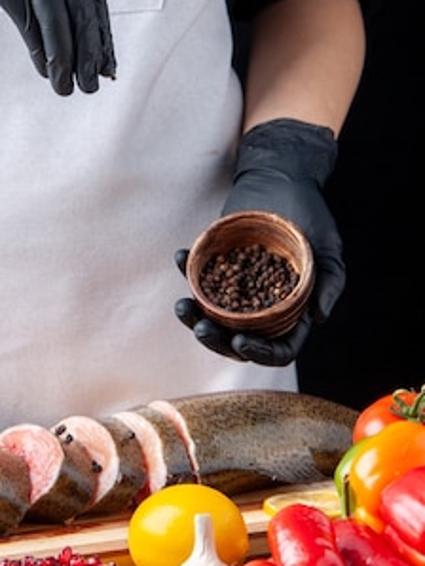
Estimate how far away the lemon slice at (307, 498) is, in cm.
180.0
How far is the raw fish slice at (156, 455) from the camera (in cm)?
181.7
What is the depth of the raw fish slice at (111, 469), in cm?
180.0
